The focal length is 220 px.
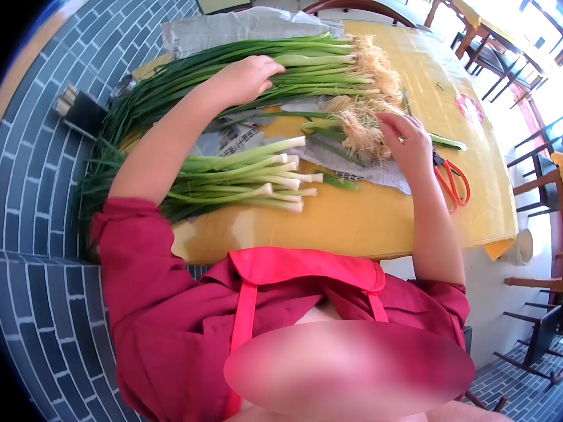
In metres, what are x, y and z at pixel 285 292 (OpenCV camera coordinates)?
(0.004, 0.092, 0.230)

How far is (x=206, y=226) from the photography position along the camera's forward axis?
0.391 meters

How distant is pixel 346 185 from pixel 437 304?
0.813 ft

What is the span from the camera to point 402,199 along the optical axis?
34.7 cm

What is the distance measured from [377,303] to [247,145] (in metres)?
0.344

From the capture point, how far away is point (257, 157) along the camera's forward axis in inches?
13.18

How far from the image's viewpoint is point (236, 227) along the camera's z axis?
0.385 meters

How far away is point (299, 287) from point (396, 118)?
0.272 meters

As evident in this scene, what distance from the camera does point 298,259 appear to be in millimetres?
265

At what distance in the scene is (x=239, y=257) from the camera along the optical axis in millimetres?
276

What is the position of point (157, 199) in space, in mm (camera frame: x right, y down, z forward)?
(-179, -17, 274)

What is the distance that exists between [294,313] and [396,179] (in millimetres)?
288

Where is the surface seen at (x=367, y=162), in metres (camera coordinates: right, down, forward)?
(0.154, -0.088, 0.360)

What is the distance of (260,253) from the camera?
0.931 ft

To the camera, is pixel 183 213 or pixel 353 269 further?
pixel 183 213

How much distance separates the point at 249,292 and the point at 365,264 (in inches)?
7.22

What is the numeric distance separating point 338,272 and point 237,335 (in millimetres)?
144

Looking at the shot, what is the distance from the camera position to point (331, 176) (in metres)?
0.362

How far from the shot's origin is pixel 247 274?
246 mm
